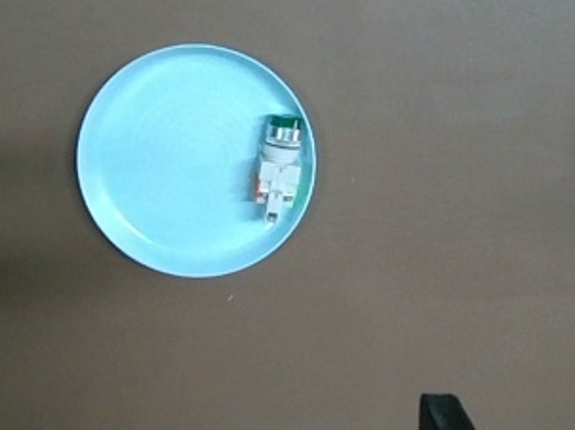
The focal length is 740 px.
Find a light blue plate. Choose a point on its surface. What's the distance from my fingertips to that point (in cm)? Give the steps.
Where the fingertips would meet: pixel (205, 414), depth: about 16.4 cm
Light blue plate: pixel (172, 132), depth: about 58.1 cm
Ahead = object depth - fingertip depth = 58.1 - 16.4 = 41.7 cm
Right of the fingertips: about -5.2 cm
Down from the fingertips: about -6.5 cm
Distance = sqrt(ahead^2 + right^2 + down^2) = sqrt(41.7^2 + (-5.2)^2 + (-6.5)^2) = 42.5 cm
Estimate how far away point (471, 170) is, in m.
0.59
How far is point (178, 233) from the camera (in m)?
0.59
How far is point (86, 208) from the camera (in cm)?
59.2
